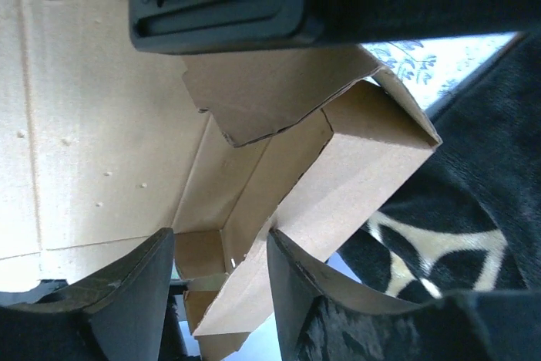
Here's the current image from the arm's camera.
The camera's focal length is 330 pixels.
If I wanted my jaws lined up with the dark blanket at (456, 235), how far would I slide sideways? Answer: Right: 18.1 centimeters.
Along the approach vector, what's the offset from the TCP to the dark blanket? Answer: About 5.7 centimeters.
